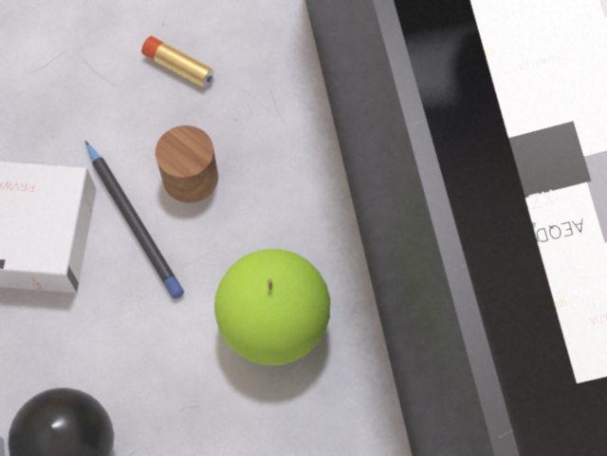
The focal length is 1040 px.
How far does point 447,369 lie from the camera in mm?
436

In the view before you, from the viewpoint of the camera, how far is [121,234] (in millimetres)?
652

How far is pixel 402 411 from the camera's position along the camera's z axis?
599 millimetres

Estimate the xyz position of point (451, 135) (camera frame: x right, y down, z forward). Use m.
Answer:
(0.096, -0.060, 0.675)

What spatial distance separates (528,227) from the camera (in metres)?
0.65

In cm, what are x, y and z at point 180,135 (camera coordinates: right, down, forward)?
(-7.5, -5.7, 63.9)

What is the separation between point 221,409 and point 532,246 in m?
0.21

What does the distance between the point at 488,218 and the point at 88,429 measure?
0.27 meters

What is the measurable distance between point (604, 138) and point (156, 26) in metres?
0.35

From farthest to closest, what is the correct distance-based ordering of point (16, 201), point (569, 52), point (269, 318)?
point (16, 201) → point (269, 318) → point (569, 52)

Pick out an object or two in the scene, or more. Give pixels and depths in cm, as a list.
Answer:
- ball (62, 426): 54.5 cm
- pen (136, 224): 64.5 cm

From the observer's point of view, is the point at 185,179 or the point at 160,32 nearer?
the point at 185,179

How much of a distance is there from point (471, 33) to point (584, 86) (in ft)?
0.77

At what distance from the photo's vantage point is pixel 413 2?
28.27 inches

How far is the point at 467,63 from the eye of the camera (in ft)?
2.29

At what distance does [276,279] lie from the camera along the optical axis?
22.53 inches

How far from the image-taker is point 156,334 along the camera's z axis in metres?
0.62

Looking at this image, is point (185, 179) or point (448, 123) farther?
point (448, 123)
